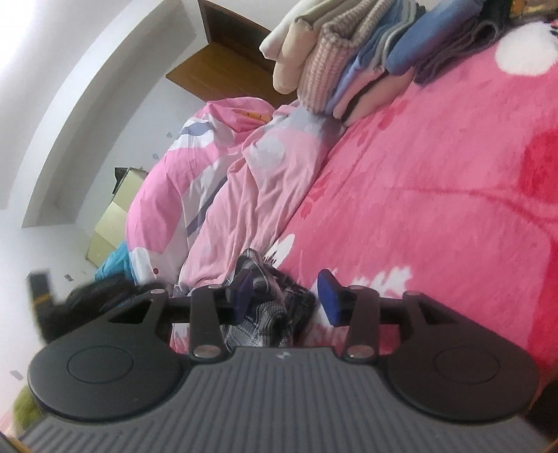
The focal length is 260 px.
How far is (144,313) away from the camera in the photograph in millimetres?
81

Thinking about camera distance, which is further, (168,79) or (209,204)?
(168,79)

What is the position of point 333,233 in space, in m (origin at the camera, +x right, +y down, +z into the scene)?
(0.056, 0.018, 0.289)

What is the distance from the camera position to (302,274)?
29.8 centimetres

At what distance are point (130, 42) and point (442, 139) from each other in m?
2.844

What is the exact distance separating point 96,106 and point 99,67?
544 mm

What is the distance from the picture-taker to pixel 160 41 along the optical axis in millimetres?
2353

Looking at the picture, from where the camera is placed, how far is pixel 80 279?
1.908 metres

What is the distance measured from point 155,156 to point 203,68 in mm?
1108

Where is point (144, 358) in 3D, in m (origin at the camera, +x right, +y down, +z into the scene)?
(-0.034, 0.035, 0.050)

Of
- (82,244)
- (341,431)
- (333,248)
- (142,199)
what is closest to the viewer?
(341,431)

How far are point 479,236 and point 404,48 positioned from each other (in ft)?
0.958

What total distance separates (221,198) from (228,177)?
0.062 meters

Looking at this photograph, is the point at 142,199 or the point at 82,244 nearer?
the point at 142,199

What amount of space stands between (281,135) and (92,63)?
2388 millimetres

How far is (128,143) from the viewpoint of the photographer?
2.538 meters

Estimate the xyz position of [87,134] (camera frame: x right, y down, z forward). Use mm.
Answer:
(-2242, -937, 2250)

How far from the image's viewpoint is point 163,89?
8.194ft

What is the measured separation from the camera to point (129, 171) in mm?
2204

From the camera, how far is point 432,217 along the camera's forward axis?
0.145 m

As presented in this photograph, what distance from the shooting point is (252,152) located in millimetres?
691

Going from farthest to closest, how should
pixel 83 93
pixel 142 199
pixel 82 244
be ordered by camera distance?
1. pixel 82 244
2. pixel 83 93
3. pixel 142 199

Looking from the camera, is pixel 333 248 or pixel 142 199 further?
pixel 142 199
